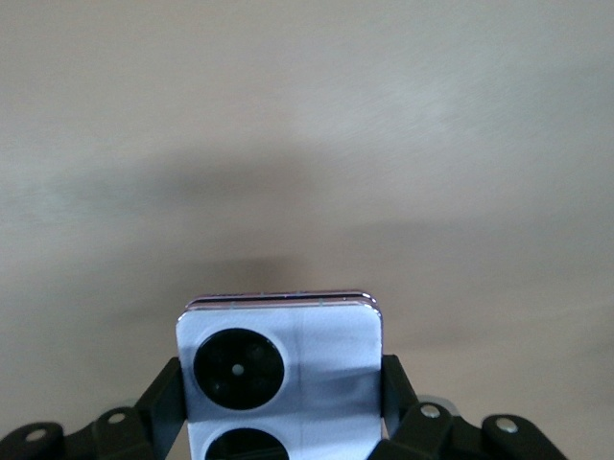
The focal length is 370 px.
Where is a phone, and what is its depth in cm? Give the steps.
Position in the image: (282, 368)
Edge pixels: (183, 375), (379, 375)
Size in the image = 379 - 183 = 196 px
Real size ~ 6.8 cm
Depth = focal length * real size / size in the image = 370 * 6.8 / 196 = 12.8 cm
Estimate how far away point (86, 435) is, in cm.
10.6
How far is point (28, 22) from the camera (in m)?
0.206
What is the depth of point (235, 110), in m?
0.214
